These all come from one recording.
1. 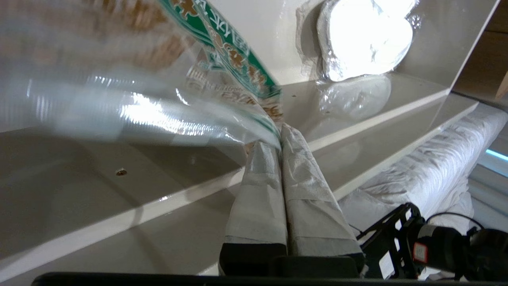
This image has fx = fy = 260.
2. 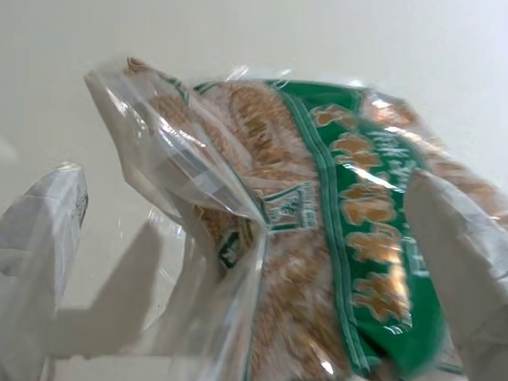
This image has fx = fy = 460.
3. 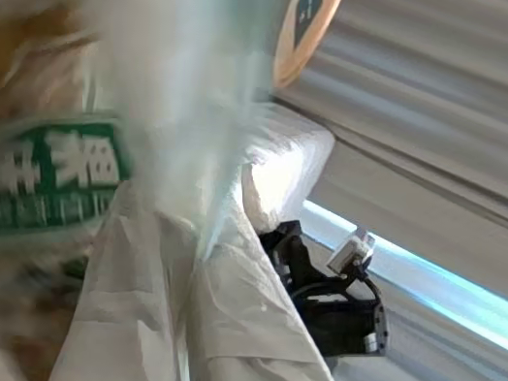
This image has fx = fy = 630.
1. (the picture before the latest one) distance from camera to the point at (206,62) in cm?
roughly 30.0 cm
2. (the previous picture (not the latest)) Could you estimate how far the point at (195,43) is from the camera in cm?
roughly 29.9 cm
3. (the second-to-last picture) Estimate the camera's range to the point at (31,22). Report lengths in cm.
roughly 26.4 cm
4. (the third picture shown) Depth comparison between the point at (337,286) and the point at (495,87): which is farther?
the point at (495,87)
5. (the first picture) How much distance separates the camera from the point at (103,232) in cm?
roughly 14.7 cm
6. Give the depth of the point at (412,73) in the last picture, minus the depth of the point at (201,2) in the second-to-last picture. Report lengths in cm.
207.8 cm
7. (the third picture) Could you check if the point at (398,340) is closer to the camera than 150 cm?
no
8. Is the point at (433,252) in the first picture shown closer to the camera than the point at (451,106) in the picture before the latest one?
no
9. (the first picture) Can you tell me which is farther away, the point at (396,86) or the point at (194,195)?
the point at (396,86)
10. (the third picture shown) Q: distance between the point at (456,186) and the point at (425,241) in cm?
roughly 22.0 cm
